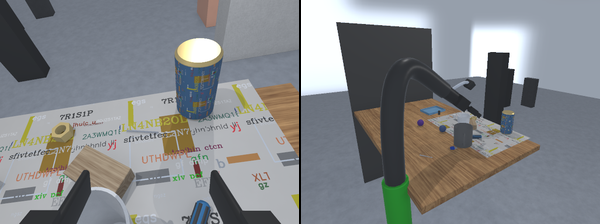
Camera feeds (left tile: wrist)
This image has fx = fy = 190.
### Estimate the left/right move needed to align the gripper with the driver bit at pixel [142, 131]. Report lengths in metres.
left by 0.014 metres

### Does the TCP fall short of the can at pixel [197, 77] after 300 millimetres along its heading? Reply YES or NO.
NO

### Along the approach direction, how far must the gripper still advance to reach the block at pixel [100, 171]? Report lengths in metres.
about 0.107 metres

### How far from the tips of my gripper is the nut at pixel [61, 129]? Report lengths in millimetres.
about 267 millimetres

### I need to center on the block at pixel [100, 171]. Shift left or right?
left

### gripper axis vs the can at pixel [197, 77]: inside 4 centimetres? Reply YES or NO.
NO

